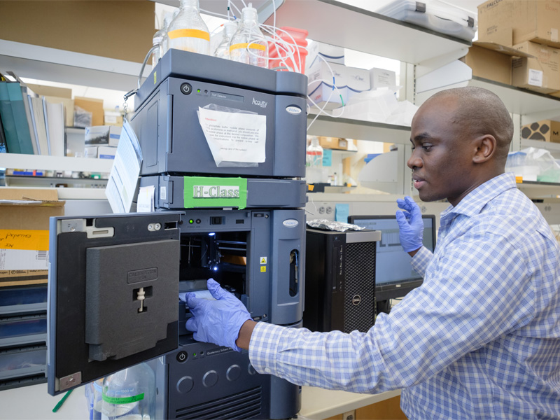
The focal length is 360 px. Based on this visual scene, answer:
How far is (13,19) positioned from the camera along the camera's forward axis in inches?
52.1

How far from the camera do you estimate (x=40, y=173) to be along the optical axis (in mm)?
3494

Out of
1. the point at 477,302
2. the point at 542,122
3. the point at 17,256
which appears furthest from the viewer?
the point at 542,122

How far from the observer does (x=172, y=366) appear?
2.27ft

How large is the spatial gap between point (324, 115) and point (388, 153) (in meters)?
0.77

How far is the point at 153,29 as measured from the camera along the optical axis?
5.20ft

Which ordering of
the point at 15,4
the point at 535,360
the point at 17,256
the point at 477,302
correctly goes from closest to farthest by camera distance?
the point at 477,302 → the point at 535,360 → the point at 17,256 → the point at 15,4

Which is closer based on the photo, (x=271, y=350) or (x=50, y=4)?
(x=271, y=350)

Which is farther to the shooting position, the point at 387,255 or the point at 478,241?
the point at 387,255

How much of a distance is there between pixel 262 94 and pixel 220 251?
1.29ft

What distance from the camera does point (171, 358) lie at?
69 cm

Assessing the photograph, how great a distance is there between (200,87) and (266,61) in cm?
26

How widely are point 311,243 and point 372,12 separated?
2.98 ft

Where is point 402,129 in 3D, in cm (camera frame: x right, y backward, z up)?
(53, -155, 35)

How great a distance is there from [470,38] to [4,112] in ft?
6.09

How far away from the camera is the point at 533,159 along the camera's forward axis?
2.03m

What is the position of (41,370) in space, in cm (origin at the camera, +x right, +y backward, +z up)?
(-67, -102, -45)

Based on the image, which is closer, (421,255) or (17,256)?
(17,256)

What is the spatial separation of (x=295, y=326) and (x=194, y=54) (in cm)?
61

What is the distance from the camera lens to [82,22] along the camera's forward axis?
1.45 meters

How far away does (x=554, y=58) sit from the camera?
1911 millimetres

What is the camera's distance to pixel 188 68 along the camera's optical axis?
2.23 ft

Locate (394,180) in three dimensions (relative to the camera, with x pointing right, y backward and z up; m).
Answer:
(0.63, -1.97, 0.16)
